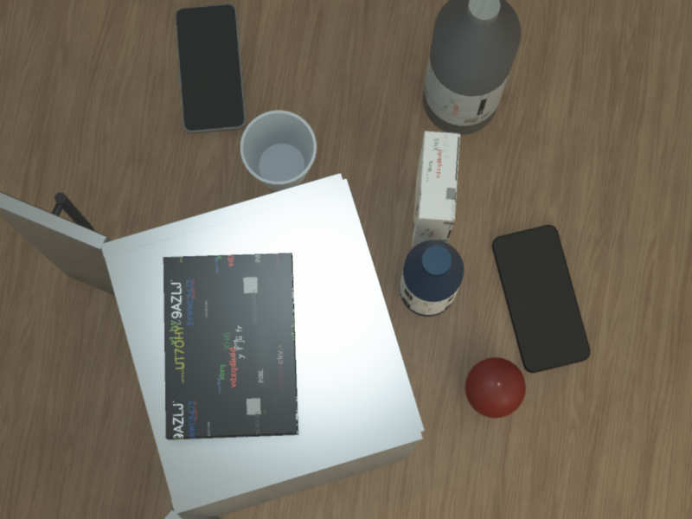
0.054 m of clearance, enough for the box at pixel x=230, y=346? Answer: no
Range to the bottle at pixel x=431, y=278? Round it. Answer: 1.5 m
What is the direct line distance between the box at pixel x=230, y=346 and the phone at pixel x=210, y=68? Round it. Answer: 0.6 m
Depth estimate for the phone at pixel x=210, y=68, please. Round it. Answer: 1.7 m
